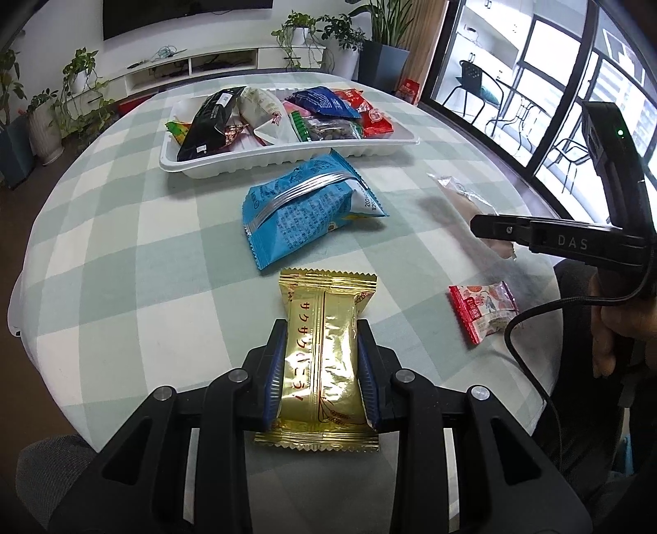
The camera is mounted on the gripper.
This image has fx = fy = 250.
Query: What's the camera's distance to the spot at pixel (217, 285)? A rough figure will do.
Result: Depth: 15 cm.
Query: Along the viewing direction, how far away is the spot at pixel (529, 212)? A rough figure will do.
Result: About 28 cm.
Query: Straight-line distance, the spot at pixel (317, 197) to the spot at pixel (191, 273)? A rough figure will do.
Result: Best guess: 10 cm.
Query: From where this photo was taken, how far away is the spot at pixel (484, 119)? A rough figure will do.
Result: That's 204 cm.
